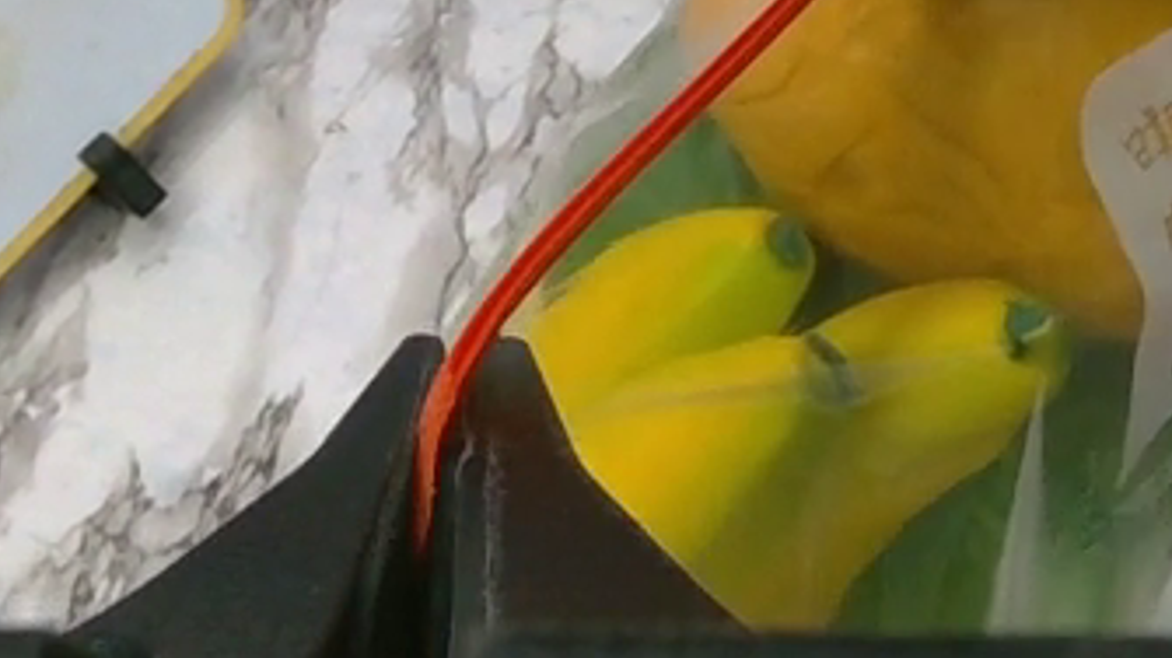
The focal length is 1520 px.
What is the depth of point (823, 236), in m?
0.186
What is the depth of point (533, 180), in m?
0.496
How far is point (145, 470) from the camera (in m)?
0.474
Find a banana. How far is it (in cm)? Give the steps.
Position in the image: (690, 285)
Edges: (643, 233), (693, 352)
Size in pixels = sqrt((693 - 643)^2 + (352 - 233)^2) = 129 px
Real size: about 1.5 cm
Distance = focal length * real size / size in pixels = 1520 * 1.5 / 129 = 17.7 cm
